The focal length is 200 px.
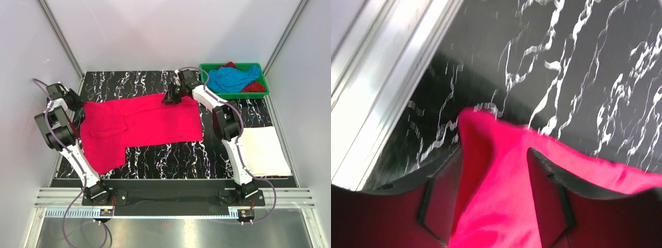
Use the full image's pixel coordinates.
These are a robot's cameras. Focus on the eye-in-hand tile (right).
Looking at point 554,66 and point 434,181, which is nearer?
point 434,181

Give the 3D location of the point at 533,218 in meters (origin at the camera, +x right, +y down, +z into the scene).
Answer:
(0.041, 0.104, 0.225)

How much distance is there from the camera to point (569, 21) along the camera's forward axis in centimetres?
20.9

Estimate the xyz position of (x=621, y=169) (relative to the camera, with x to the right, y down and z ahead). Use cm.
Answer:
(18.3, 6.4, 29.4)

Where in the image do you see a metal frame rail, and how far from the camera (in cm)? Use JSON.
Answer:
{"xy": [388, 93], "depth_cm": 15.3}

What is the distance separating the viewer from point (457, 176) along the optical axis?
0.437ft

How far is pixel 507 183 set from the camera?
19.0 centimetres

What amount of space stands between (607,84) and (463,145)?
206mm

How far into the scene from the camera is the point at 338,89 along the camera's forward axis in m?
0.161

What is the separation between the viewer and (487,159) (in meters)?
0.172

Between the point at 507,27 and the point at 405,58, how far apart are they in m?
0.090

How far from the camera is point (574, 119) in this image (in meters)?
0.241

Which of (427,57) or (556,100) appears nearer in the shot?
(427,57)

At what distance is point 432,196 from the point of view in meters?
0.083

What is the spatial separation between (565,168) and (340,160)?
212 millimetres

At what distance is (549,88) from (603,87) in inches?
3.63

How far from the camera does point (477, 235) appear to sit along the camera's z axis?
19.0 cm
